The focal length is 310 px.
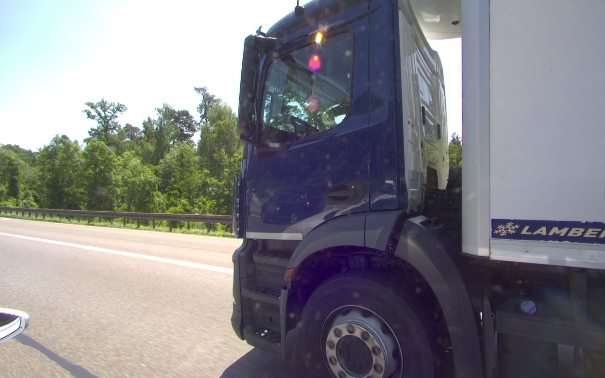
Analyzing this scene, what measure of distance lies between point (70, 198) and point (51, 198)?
6.98 ft

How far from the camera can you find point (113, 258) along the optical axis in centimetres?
766

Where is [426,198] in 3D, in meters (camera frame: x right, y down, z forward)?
(0.77, 0.02, 1.91)

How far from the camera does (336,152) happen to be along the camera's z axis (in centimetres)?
219

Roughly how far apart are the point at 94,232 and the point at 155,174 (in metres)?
20.8

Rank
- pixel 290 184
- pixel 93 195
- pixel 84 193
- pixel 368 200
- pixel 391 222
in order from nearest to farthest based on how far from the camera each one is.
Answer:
pixel 391 222, pixel 368 200, pixel 290 184, pixel 93 195, pixel 84 193

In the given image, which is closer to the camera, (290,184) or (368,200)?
(368,200)

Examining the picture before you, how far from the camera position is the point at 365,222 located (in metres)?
1.99

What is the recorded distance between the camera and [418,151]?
190cm

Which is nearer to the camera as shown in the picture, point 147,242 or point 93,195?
point 147,242

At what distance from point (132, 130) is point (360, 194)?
8452 cm

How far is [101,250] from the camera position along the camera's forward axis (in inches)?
351

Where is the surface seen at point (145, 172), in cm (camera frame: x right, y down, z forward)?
(-1596, -217, 3143)

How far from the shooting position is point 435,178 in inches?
85.1

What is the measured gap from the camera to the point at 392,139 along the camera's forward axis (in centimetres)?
197

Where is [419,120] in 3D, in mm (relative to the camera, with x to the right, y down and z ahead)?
(718, -444, 1912)

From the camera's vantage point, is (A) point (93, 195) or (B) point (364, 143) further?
(A) point (93, 195)

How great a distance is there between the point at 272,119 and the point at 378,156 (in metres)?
0.87

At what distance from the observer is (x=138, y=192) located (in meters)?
31.2

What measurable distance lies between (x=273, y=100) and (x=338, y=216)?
1039 mm

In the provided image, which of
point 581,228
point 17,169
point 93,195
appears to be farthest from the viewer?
point 17,169

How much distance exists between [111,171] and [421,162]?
152ft

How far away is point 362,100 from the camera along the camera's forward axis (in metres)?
2.20
